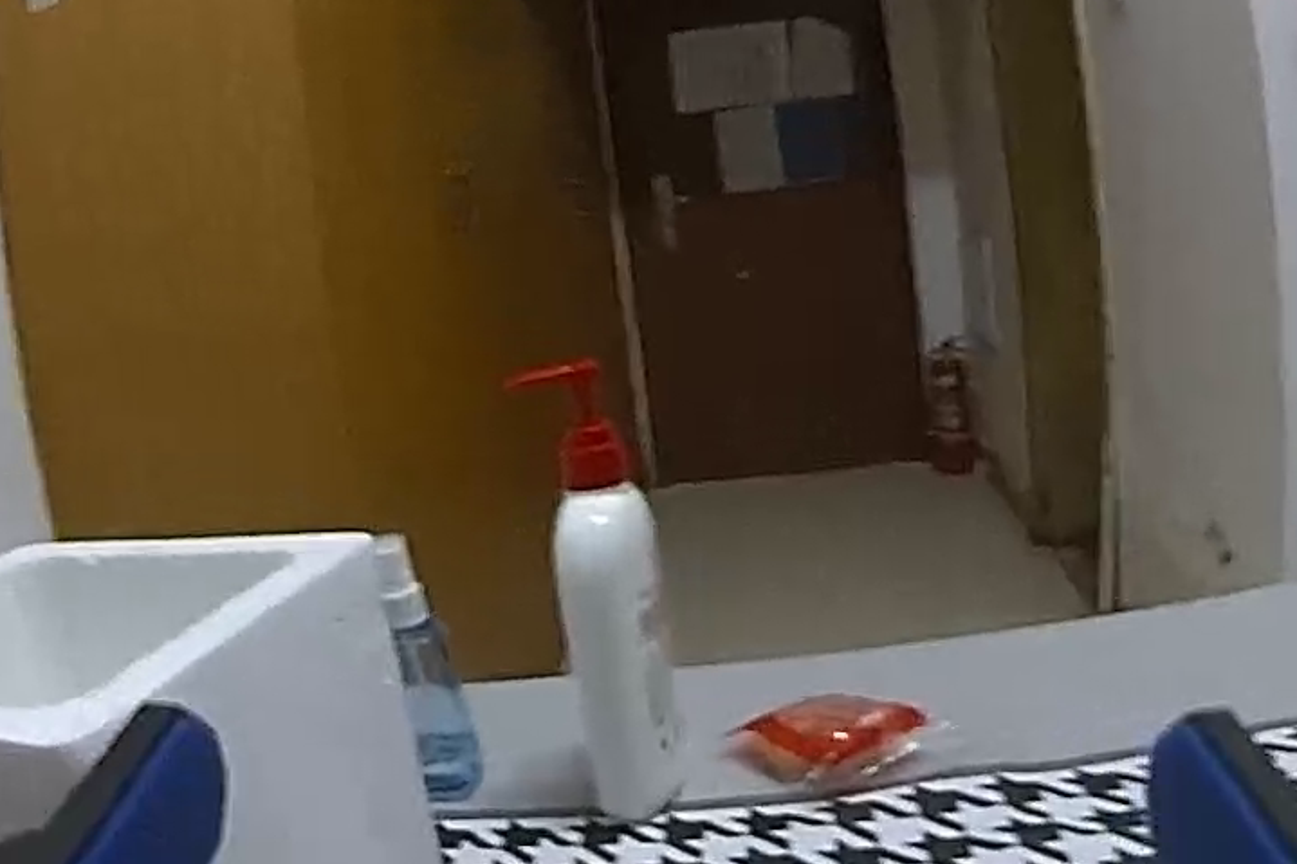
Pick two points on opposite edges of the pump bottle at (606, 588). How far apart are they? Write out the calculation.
Physical size: about 4.7 cm
Edges: (555, 599), (663, 578)
Size in the image = sqrt((663 - 555)^2 + (599 - 578)^2) = 110 px
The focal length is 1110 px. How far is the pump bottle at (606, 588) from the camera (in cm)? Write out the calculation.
Depth = focal length * physical size / size in the image = 1110 * 4.7 / 110 = 47.4 cm
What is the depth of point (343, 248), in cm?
156.0
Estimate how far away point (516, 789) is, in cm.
50.6
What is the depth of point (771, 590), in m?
2.918
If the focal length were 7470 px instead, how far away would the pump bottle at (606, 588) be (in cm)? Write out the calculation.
Depth = focal length * physical size / size in the image = 7470 * 4.7 / 110 = 319.2 cm
